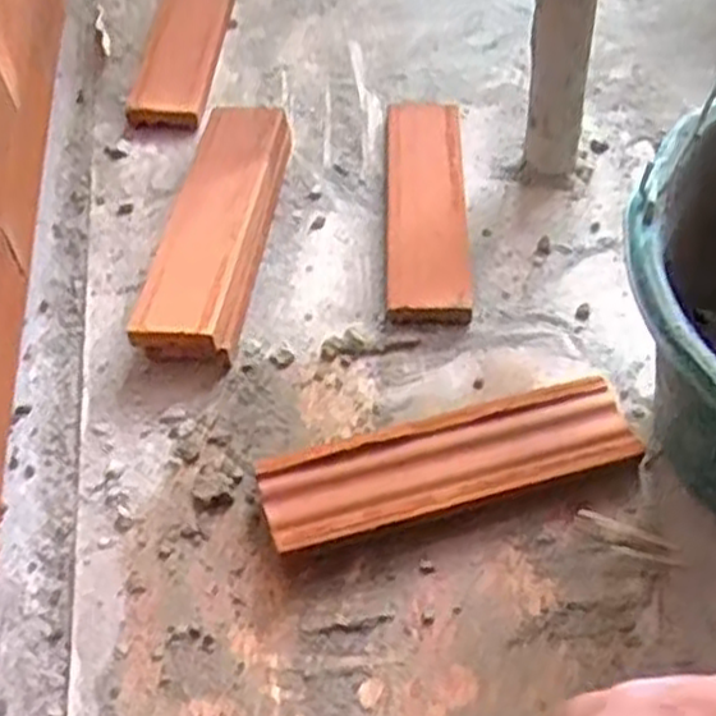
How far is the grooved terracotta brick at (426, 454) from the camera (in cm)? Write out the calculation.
Opposite edges: (262, 509), (625, 414)
Real span ≈ 22.8 cm
Apparent span = sqrt((625 - 262)^2 + (509 - 414)^2) = 375 px
Focal length ≈ 930 px
Depth = focal length * real span / apparent span = 930 * 22.8 / 375 = 56.5 cm
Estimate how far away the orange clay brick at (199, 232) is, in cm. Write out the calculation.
Opposite edges: (247, 106), (175, 358)
Real span ≈ 19.0 cm
Apparent span = sqrt((247 - 175)^2 + (358 - 106)^2) = 262 px
Depth = focal length * real span / apparent span = 930 * 19.0 / 262 = 67.4 cm
